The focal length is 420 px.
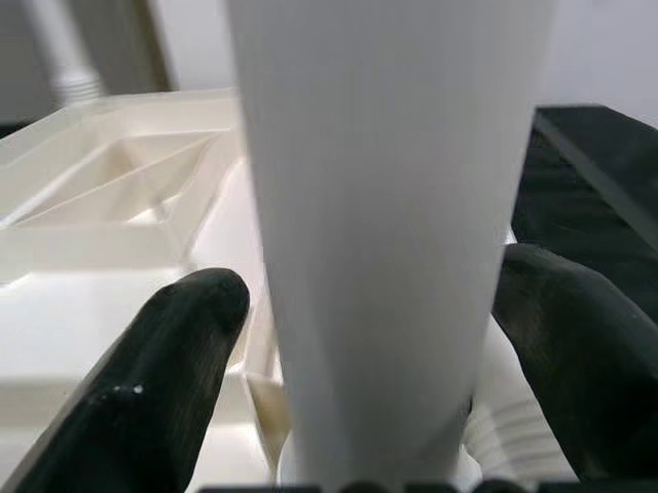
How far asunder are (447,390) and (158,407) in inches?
1.74

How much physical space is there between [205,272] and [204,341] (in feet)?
0.084

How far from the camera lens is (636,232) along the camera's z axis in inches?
11.71

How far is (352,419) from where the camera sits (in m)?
0.067

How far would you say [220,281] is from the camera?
0.091 m

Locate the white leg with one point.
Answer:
(380, 205)

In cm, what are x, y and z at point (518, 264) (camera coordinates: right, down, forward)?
(3.6, 0.4, 7.9)

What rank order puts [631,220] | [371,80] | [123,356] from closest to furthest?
[371,80], [123,356], [631,220]

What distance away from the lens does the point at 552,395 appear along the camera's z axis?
68 mm

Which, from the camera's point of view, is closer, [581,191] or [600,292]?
[600,292]

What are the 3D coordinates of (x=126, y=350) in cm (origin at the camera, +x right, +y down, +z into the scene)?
(-3.1, 1.7, 6.3)

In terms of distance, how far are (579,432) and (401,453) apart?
2.8cm

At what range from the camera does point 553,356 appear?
0.224 feet

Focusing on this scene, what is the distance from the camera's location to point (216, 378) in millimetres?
75

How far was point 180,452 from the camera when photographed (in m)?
0.062

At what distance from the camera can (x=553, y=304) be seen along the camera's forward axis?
0.241 feet
